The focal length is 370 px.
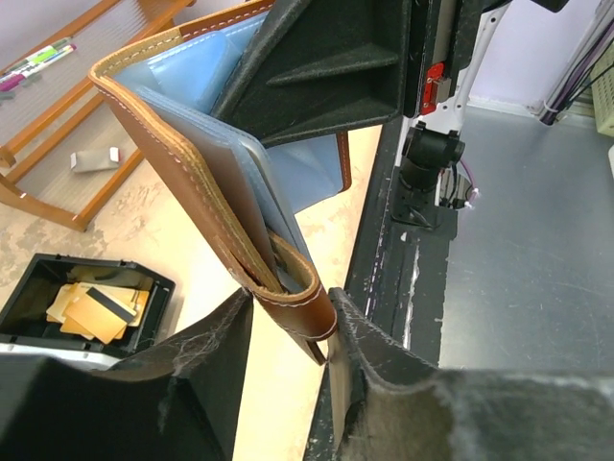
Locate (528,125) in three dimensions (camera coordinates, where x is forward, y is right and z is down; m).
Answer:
(0.780, 0.457, -0.229)

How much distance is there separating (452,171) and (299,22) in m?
0.625

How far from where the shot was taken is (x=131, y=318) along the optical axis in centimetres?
51.1

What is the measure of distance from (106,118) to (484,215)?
0.752 meters

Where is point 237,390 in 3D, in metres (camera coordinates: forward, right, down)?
(0.114, -0.023, 0.048)

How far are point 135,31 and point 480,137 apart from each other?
2.259ft

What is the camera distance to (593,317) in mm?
550

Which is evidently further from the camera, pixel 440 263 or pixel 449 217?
pixel 449 217

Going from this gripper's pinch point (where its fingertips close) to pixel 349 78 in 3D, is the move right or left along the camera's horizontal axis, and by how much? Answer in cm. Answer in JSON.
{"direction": "right", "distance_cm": 2.3}

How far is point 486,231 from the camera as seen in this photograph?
24.70 inches

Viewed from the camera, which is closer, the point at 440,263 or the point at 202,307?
the point at 202,307

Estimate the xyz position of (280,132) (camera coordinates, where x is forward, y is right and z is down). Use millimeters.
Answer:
(144, -12, -39)

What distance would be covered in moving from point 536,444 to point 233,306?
0.326ft

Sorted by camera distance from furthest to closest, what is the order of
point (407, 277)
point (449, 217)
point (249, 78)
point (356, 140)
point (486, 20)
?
point (356, 140), point (449, 217), point (407, 277), point (486, 20), point (249, 78)

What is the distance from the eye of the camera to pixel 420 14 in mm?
122

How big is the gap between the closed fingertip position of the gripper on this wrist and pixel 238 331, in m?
0.038

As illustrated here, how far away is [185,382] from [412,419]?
0.131 ft

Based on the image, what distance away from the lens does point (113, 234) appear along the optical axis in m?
0.608

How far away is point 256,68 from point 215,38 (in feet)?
0.050

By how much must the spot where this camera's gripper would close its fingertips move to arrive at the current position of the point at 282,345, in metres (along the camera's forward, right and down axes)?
(0.371, -0.033, 0.130)

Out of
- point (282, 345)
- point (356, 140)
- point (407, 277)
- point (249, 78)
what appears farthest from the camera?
point (356, 140)

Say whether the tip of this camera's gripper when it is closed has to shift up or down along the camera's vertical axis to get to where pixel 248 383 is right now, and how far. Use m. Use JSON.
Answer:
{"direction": "down", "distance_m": 0.172}

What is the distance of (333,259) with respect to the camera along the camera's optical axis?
1.960 feet

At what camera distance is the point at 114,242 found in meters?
0.600

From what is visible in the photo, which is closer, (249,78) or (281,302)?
(281,302)

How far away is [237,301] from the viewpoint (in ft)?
0.412

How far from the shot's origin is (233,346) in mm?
107
